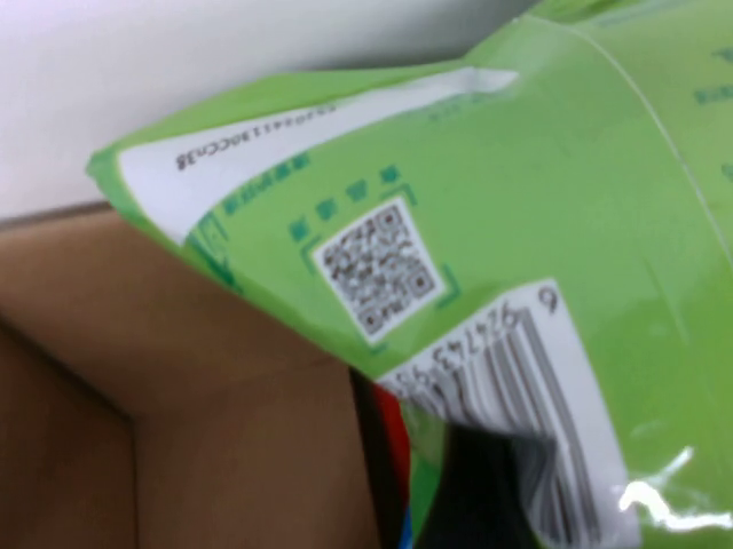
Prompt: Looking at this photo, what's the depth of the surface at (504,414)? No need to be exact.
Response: The camera is 4 in from the surface at (504,414).

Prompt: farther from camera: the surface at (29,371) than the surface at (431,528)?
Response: yes

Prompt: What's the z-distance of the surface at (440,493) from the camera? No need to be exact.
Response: Roughly 3 in.

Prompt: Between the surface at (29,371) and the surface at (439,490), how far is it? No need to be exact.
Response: Approximately 6 in.

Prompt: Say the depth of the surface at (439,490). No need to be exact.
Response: The surface at (439,490) sits about 3 in away.

